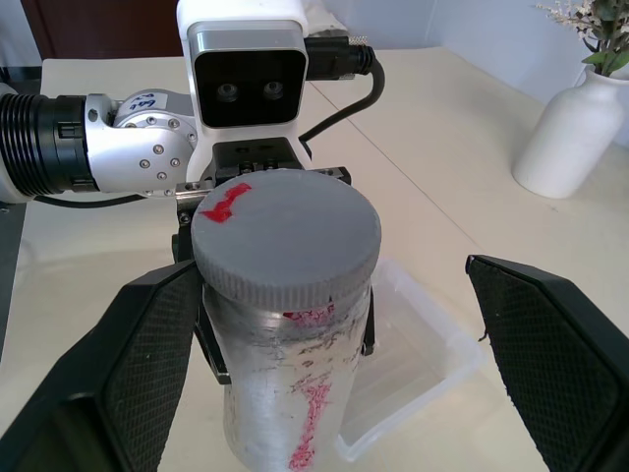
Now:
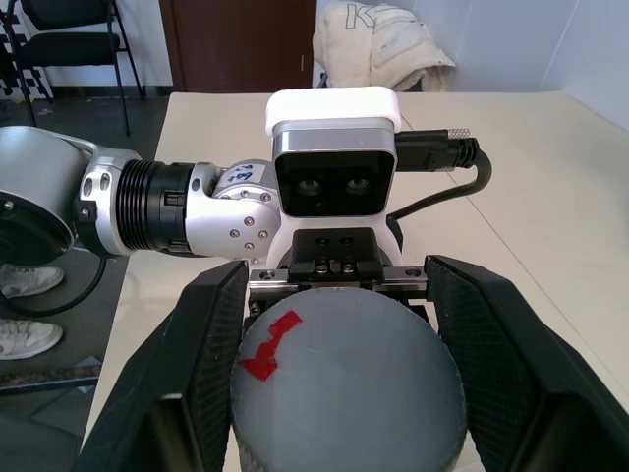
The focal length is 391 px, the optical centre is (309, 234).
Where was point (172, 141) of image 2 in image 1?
hidden
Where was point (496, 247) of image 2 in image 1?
[402, 178]
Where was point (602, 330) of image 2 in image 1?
[496, 236]
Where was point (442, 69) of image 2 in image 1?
[334, 33]
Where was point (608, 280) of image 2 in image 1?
[496, 196]
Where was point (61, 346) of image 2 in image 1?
out of view
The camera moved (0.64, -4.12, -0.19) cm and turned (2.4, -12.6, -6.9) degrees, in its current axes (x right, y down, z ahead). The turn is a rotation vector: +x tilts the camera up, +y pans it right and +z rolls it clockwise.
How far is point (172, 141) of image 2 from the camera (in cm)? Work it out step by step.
Match in image 1: hidden, so can't triangulate
Depth ~ 55.8 cm
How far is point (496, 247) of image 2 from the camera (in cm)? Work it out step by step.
Match in image 1: (402, 178)
Lens distortion: small
With the camera's turn undone = (402, 178) rotated by (-2.4, 12.6, 6.9) degrees = (504, 209)
Parallax in y = 209 - 247 = -38 px
Pixels from centre = 209 - 234 = -25 px
Depth = (focal length * move down - pixels from centre * move ahead) / parallax = (391 * (-4.12) - (-25) * (-0.19)) / (-38) = (-1610.92 - 4.75) / (-38) = -1615.67 / (-38) = 42.5 cm
